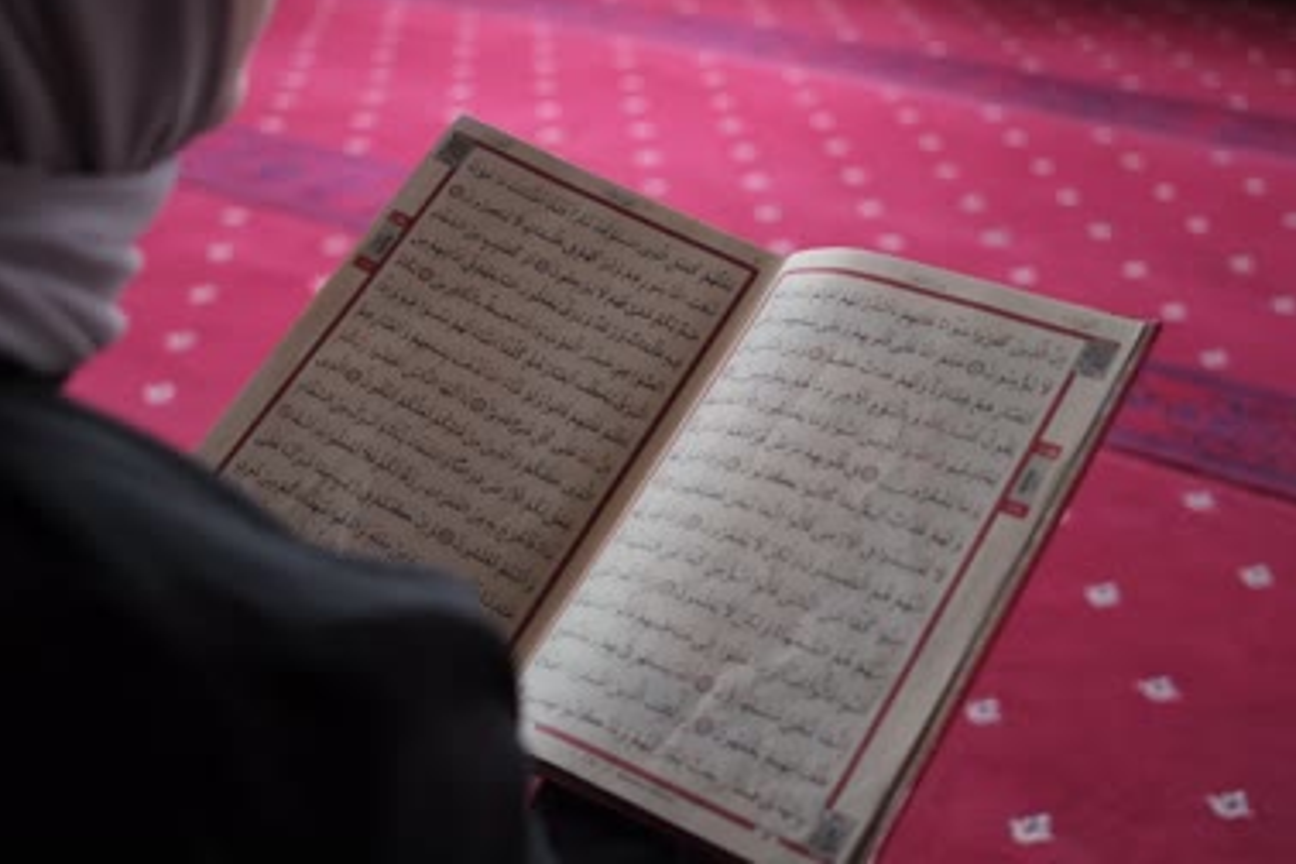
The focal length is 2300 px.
Relative to the camera, the book page at pixel (485, 368) sits at a depth of 89 centimetres.
The surface at (728, 478) has a depth from the camera of 85 centimetres.
Relative to the camera, the surface at (886, 612) sits at a depth of 80 centimetres.
The depth of the surface at (749, 564) is 83 centimetres.
